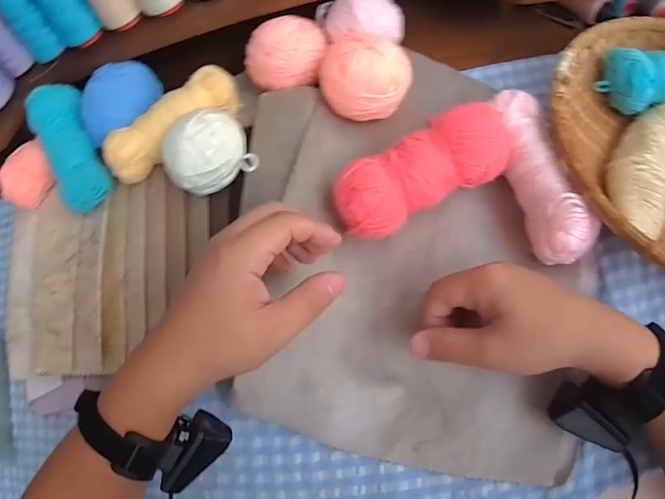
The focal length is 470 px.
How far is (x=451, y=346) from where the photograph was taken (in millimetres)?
290

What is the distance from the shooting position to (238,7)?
1.405 feet

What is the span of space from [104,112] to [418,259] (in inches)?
13.65

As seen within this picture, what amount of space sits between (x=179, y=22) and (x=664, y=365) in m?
0.54

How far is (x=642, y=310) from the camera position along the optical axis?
1.080 ft

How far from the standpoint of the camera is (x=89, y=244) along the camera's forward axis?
1.444 ft

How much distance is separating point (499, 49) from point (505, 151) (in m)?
0.22

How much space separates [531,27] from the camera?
0.47 m

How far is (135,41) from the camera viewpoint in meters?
0.46

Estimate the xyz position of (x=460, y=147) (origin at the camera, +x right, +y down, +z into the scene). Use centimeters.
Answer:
(9.3, -7.3, 32.8)

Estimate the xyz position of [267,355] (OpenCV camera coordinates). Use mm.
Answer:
(-38, 63, 272)

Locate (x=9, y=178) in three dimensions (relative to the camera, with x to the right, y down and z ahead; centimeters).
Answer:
(-36.8, -7.1, 43.8)

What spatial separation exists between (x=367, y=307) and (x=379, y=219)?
2.68 inches

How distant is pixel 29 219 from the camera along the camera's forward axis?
0.46 metres

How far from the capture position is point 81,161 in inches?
17.02

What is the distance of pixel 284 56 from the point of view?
41.0cm

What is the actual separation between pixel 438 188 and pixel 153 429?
25.9 cm

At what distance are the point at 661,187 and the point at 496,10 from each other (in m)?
0.28
